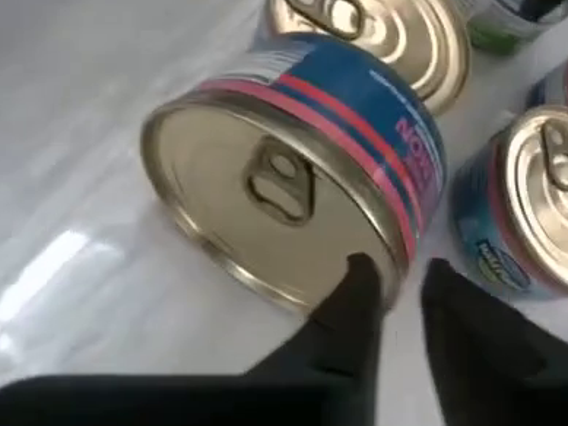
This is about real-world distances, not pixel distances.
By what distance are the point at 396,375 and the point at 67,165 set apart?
146 millimetres

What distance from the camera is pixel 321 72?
0.388ft

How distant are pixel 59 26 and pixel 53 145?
4.9 cm

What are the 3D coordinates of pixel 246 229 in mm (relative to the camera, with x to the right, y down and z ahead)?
(-11, 5, 150)

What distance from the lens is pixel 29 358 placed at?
0.16 meters

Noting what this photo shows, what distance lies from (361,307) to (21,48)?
16.7 cm

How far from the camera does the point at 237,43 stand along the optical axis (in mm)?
211

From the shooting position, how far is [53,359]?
158 millimetres

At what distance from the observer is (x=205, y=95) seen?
116 mm

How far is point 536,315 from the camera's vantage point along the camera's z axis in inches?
8.55

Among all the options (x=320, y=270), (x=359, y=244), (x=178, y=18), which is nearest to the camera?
(x=359, y=244)

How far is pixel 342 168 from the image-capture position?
10.5cm

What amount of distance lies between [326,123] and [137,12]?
13.1cm

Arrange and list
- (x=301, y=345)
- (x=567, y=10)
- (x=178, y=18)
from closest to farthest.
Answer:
(x=301, y=345) < (x=178, y=18) < (x=567, y=10)

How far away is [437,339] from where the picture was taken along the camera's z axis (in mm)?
87

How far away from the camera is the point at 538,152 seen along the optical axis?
0.622ft

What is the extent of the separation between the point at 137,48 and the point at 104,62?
0.046 ft

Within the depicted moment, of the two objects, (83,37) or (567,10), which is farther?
(567,10)

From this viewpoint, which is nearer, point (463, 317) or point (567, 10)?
point (463, 317)

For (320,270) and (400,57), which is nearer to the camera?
(320,270)

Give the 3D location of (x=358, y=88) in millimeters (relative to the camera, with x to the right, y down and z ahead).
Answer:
(19, -31, 117)

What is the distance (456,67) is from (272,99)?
0.12m

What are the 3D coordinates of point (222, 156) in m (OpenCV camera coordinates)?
(-0.015, -0.015, 0.127)
